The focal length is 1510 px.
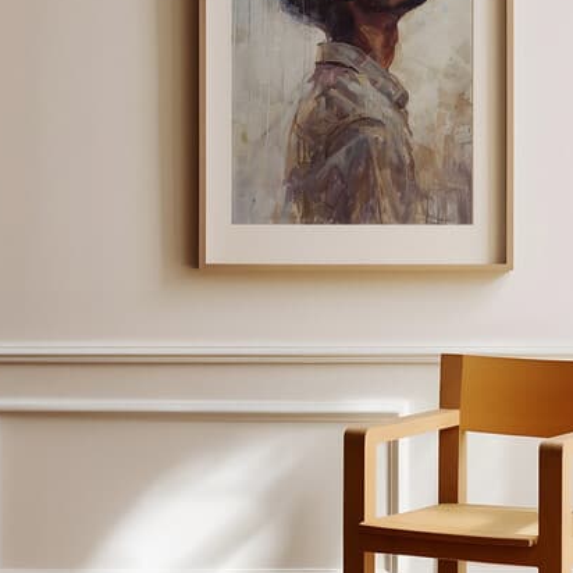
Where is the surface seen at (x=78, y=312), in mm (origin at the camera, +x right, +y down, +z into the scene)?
(-495, 61, 3644)

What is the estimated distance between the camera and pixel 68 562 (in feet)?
12.0

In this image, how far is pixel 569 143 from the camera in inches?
142

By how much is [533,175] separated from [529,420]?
600mm

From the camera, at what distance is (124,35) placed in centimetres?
363

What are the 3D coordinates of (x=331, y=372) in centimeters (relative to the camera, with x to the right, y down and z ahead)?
(11, 20, 362)

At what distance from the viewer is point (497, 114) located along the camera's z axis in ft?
11.8

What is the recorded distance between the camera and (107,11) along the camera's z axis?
11.9ft

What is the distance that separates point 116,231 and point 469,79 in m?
0.92

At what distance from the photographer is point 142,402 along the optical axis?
363 cm

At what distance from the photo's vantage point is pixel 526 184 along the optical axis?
3.61 metres

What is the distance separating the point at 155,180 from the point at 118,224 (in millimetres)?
137

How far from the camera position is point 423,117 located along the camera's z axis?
11.8 ft

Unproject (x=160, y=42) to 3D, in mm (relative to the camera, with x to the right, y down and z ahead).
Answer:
(-300, -583, 3627)

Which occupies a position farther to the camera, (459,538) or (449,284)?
(449,284)

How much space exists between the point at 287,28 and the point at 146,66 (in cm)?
35

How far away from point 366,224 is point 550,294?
0.47m

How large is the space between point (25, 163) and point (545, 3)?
1.30 metres

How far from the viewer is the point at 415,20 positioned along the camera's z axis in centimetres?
359

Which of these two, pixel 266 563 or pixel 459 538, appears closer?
pixel 459 538
